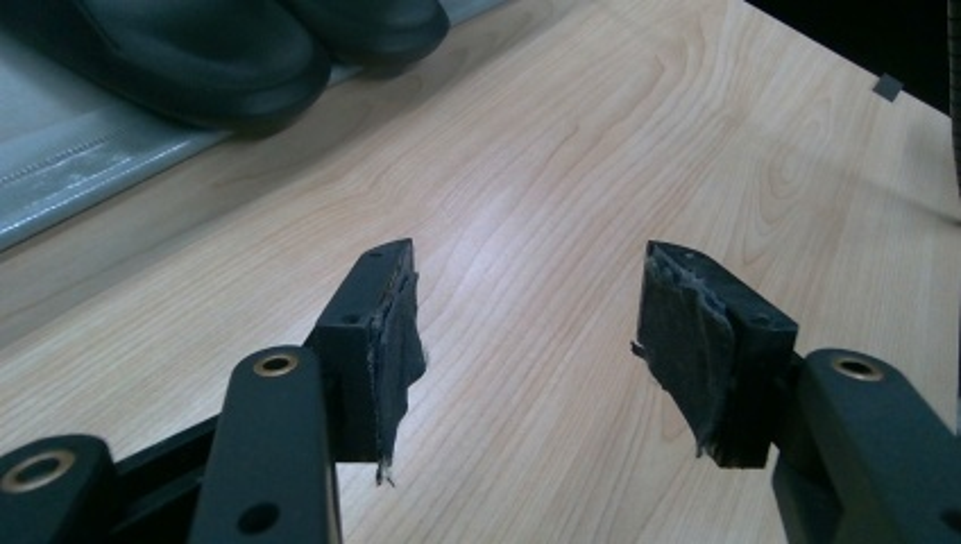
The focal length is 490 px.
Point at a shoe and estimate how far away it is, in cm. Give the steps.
Position in the image: (218, 62)
Edge pixels: (64, 65), (329, 65)
Size in pixels = 329 - 64 = 265 px
Physical size ≈ 11.6 cm
Distance from the camera = focal length * physical size / size in pixels = 490 * 11.6 / 265 = 21.4 cm
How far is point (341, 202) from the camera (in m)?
0.235
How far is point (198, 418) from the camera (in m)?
0.169
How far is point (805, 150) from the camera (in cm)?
36.5
